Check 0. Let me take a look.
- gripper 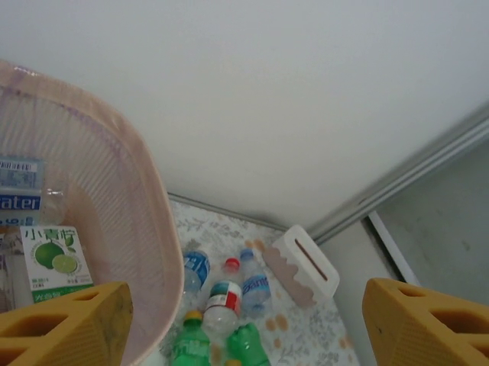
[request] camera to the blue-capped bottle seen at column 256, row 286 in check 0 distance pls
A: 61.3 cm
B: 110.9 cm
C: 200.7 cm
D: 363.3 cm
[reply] A
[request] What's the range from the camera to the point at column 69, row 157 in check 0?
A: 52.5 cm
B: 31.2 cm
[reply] B
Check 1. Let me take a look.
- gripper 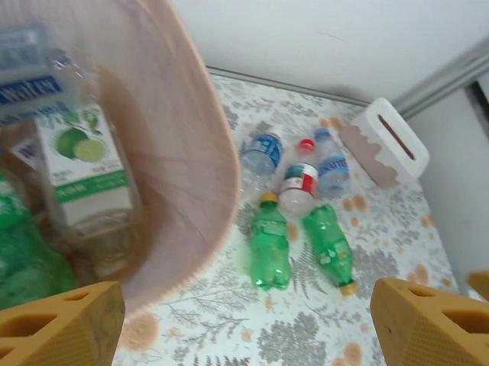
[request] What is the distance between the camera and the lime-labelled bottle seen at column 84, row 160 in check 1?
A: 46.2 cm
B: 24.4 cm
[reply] B
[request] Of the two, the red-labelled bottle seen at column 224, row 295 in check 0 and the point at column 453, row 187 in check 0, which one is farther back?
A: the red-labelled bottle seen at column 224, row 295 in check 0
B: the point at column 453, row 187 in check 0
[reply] B
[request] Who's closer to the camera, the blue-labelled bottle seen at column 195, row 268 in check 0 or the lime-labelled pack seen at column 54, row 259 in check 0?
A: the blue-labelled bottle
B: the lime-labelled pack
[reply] B
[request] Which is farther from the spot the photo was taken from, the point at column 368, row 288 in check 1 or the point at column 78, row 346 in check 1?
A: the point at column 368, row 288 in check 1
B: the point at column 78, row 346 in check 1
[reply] A
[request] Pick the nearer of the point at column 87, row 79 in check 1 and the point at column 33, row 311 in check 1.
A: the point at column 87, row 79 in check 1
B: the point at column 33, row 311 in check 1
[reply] B
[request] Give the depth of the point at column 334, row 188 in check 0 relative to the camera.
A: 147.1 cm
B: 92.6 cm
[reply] B
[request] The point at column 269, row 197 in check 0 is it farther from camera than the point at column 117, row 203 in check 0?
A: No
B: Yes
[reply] B
